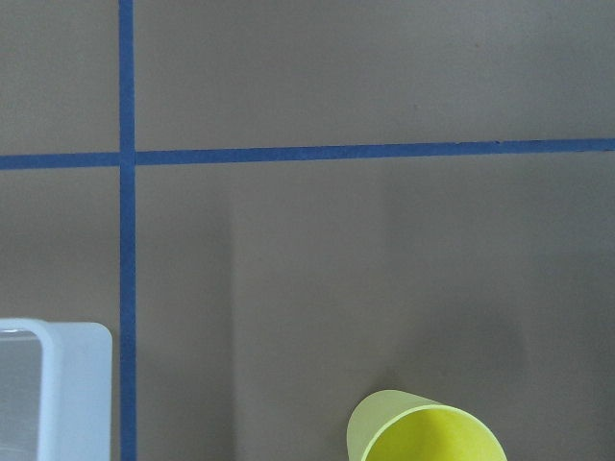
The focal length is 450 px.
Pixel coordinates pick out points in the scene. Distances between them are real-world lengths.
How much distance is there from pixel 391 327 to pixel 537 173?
0.512ft

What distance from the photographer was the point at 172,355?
28.6cm

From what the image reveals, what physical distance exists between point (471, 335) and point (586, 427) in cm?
10.2

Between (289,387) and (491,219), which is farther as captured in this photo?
(491,219)

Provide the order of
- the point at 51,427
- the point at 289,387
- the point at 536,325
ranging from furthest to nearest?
the point at 536,325 → the point at 289,387 → the point at 51,427

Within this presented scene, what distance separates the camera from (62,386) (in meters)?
0.196

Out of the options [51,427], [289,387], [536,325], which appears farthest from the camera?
[536,325]

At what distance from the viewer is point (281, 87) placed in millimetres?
316

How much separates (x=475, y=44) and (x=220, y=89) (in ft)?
0.629

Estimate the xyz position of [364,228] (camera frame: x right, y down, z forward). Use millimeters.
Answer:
(39, -3, 308)

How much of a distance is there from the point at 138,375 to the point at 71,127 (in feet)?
0.556

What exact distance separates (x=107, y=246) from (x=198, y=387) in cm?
10.9

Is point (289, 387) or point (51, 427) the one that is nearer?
point (51, 427)

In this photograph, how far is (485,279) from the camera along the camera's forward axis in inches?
12.24

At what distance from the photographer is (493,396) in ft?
0.987

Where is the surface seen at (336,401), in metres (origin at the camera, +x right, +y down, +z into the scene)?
(0.019, 0.110, 0.291)

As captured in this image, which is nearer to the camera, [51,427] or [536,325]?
[51,427]

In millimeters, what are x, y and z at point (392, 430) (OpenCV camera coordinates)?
(54, 126, 285)

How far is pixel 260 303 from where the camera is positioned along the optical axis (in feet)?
0.968

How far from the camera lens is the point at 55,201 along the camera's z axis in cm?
29.1

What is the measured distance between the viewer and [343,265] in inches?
11.94

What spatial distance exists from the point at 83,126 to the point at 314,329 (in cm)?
20.6

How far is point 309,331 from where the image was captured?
29.6 cm
